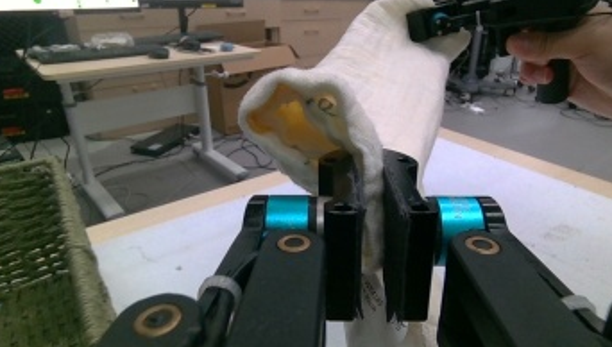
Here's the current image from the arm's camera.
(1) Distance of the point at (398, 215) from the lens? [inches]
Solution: 3.4 inches.
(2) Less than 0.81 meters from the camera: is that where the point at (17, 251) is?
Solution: Yes.
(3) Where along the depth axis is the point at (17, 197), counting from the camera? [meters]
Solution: 0.335 meters.
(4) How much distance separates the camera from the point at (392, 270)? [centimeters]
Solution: 9.3 centimeters.
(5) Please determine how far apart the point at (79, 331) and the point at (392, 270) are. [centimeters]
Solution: 32.1 centimeters.
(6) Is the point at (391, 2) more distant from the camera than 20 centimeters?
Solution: Yes.
